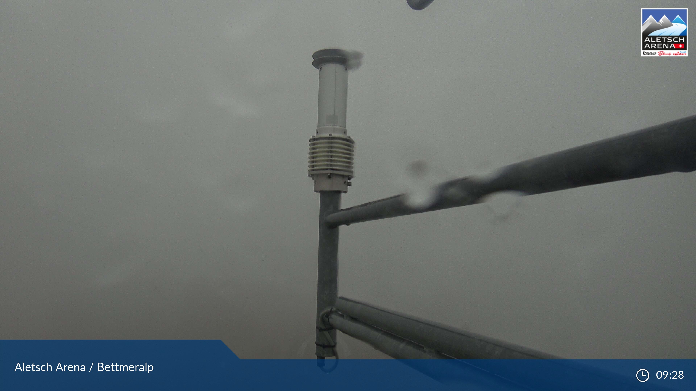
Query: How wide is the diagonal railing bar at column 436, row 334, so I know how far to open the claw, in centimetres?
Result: 5 centimetres
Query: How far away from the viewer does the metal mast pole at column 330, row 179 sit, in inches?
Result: 61 inches
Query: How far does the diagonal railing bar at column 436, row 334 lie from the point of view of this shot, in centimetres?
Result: 108 centimetres
